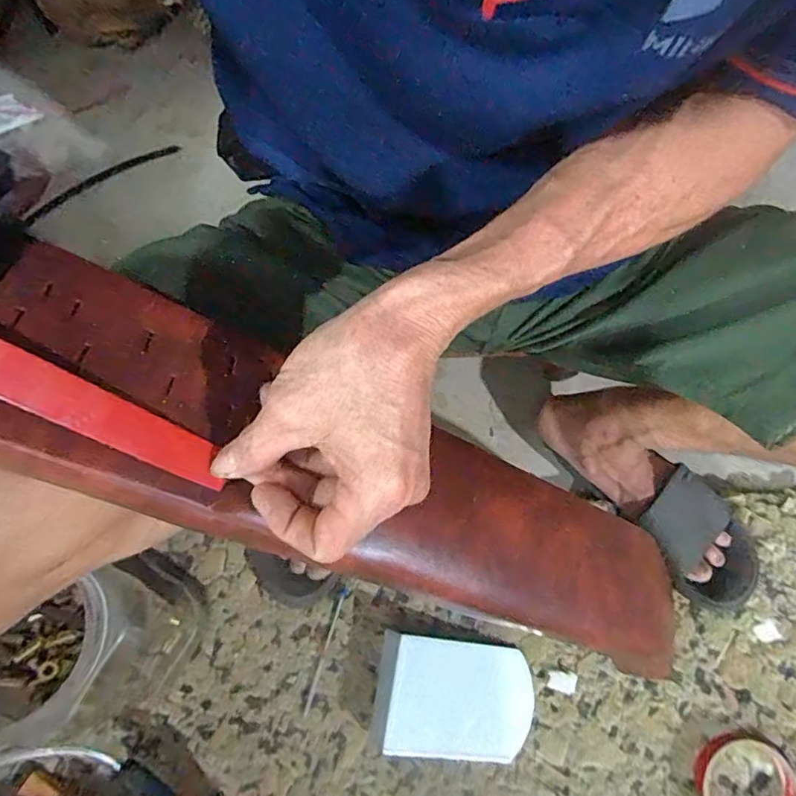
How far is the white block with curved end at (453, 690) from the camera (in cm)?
50.9
